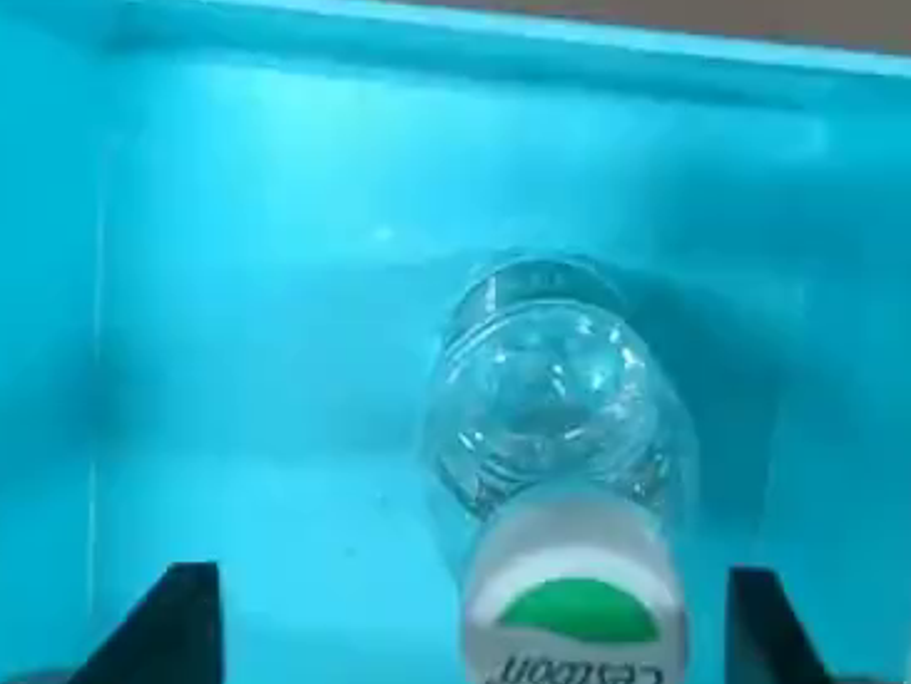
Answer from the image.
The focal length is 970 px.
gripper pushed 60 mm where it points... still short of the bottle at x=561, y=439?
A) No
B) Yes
A
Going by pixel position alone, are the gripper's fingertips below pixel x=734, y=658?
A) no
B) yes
A
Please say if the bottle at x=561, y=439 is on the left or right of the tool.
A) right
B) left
A
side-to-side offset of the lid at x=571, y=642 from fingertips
right by 1.4 cm
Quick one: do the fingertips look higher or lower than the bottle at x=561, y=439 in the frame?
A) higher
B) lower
B
